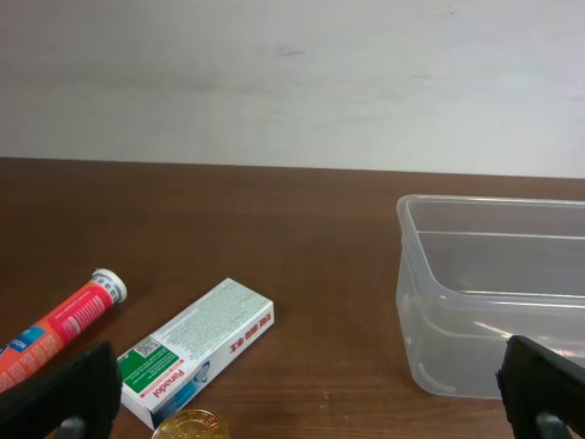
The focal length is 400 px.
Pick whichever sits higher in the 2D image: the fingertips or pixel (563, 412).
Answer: The fingertips are higher in the 2D image.
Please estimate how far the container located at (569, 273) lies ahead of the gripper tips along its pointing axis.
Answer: 23.6 cm along the approach axis.
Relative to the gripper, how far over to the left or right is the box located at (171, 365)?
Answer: 9.6 cm to the left, roughly.
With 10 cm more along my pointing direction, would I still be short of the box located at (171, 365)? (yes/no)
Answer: yes
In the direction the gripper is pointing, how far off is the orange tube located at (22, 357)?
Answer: 13.0 cm forward.
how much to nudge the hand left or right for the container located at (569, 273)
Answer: 23.8 cm to the right, more or less.
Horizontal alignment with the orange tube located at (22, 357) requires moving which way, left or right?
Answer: Left.
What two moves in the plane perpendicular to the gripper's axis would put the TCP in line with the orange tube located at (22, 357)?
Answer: It's 20.2 cm to the left and 13.3 cm down.
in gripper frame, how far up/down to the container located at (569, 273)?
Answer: The up/down move of the end effector in its own frame that lines it up with the container located at (569, 273) is 13.3 cm down.
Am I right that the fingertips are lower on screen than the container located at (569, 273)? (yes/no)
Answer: Yes.
